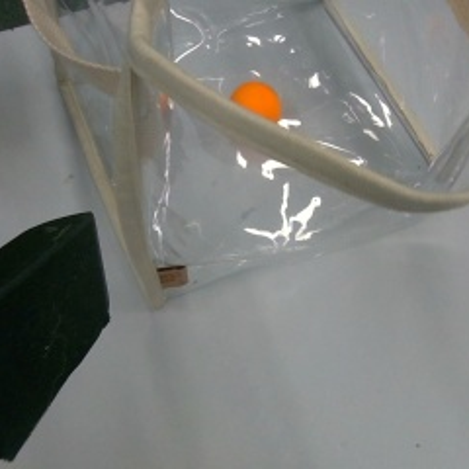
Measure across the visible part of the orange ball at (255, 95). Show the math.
True size ≈ 3.6 cm
Opposite edges: (238, 87), (280, 108)
Apparent size = √((280 − 238)² + (108 − 87)²) = 47 px
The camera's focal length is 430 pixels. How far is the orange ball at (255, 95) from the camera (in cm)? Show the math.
Distance from the camera = focal length × true size ÷ apparent size = 430 × 3.6 ÷ 47 = 32.9 cm
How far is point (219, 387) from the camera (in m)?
0.28
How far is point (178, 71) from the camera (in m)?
0.11
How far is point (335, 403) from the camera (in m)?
0.28
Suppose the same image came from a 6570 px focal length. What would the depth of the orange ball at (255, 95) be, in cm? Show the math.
Distance from the camera = focal length × true size ÷ apparent size = 6570 × 3.6 ÷ 47 = 503.2 cm
